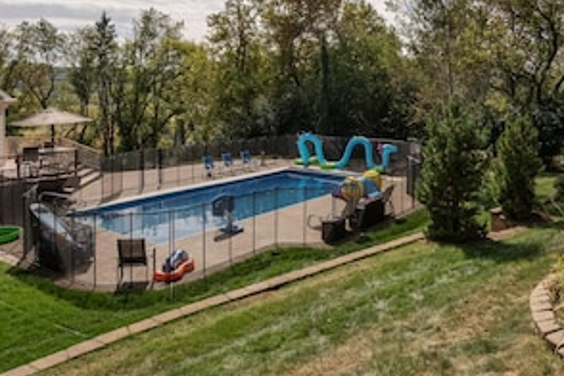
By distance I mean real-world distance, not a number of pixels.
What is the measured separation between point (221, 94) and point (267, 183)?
10.4 meters

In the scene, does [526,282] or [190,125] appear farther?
[190,125]

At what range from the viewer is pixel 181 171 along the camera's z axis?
2152 cm

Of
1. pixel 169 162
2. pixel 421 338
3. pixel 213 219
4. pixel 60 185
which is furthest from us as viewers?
pixel 169 162

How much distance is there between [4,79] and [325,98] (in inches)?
826

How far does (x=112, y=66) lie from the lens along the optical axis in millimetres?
33052

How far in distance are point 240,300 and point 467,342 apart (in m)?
4.22

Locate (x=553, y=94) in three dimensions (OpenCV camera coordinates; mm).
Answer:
(9858, -3343, 19164)

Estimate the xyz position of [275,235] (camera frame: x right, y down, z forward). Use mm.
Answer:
(-72, 927, 12333)

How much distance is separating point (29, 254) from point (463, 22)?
17.0m

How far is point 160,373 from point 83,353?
1654mm

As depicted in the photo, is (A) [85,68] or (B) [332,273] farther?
(A) [85,68]

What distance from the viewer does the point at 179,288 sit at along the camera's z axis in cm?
964

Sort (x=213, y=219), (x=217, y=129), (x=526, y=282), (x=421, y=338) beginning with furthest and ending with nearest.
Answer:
(x=217, y=129)
(x=213, y=219)
(x=526, y=282)
(x=421, y=338)

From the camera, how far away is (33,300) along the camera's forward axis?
9520mm

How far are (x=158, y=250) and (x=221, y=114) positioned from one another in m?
19.6

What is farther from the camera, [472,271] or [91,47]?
[91,47]

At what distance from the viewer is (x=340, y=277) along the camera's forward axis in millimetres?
9024

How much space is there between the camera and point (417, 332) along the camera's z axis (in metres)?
5.89

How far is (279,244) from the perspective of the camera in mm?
11575

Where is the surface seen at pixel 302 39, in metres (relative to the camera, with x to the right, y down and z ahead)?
(1.10, -7.74, 28.68)

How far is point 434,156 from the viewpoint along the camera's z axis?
10207mm

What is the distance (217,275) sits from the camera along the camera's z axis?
10.2 m
